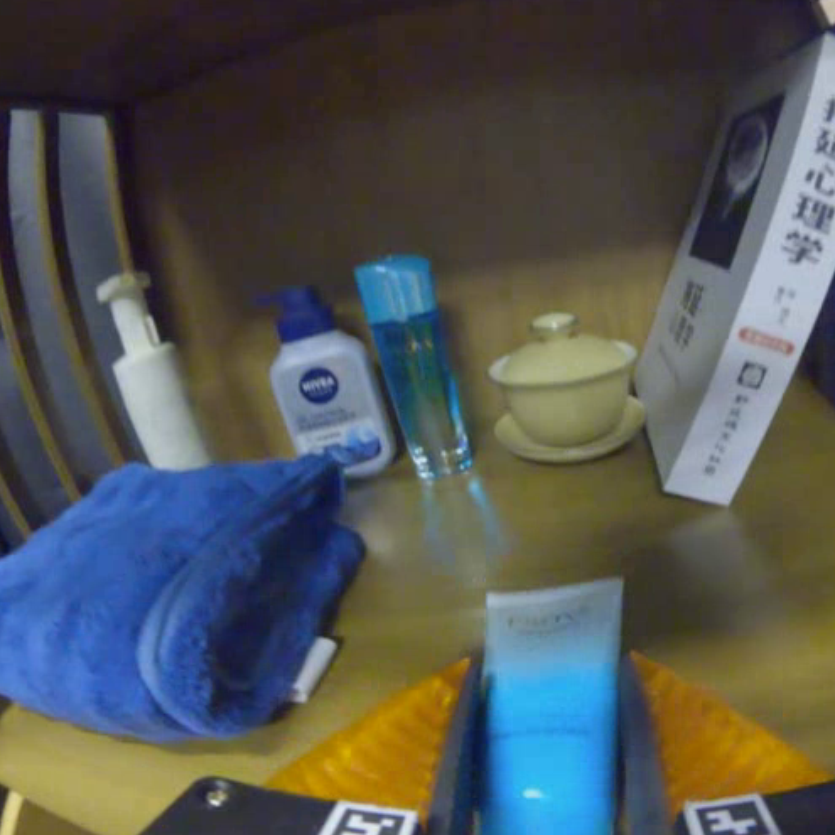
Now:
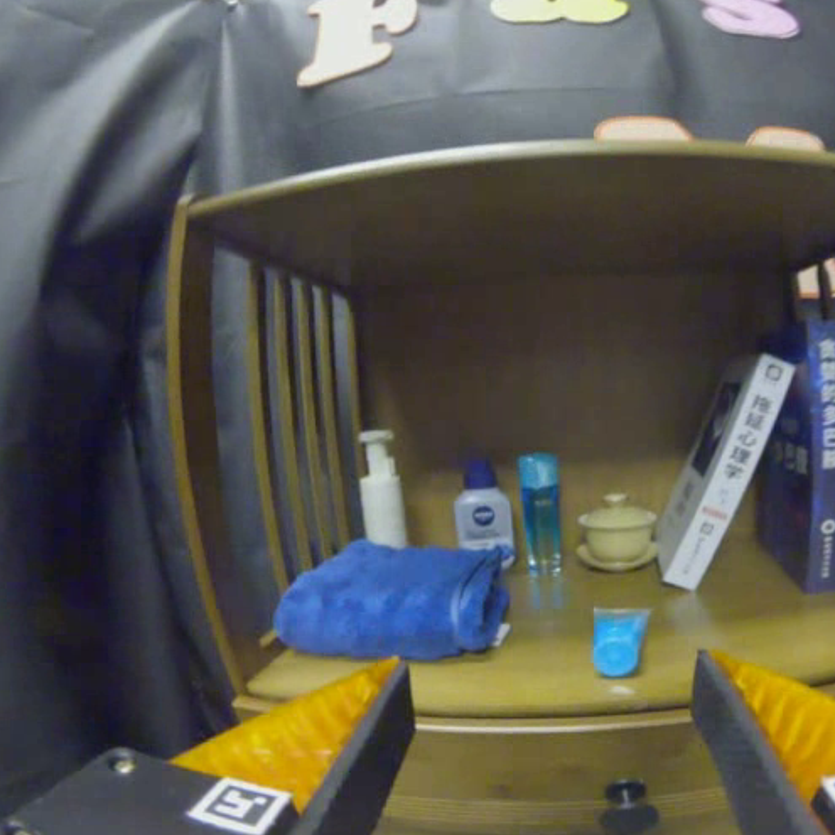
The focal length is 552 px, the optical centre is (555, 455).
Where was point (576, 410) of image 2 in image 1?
[471, 185]
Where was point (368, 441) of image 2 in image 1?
[109, 296]
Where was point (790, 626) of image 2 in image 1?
out of view
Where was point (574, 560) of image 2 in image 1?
[494, 446]
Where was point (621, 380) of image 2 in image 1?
[547, 129]
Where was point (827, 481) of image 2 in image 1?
out of view
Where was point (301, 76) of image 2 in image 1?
out of view
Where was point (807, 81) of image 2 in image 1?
out of view
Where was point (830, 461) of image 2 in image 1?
out of view
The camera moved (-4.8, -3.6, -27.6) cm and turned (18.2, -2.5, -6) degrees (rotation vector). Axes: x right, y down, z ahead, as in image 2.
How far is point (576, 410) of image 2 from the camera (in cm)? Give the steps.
Match in image 1: (471, 185)
Lens distortion: too large to triangulate
Estimated depth ≈ 64.2 cm
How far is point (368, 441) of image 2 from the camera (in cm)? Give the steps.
Match in image 1: (109, 296)
Lens distortion: too large to triangulate
Estimated depth ≈ 53.2 cm
